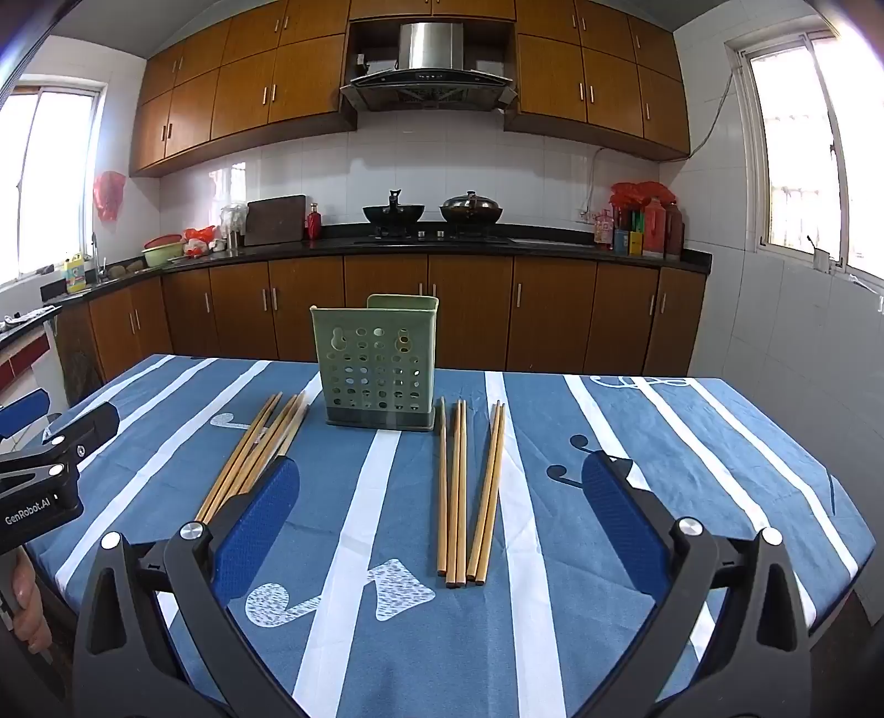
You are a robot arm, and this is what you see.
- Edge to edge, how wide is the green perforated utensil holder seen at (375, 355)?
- 12.6cm.
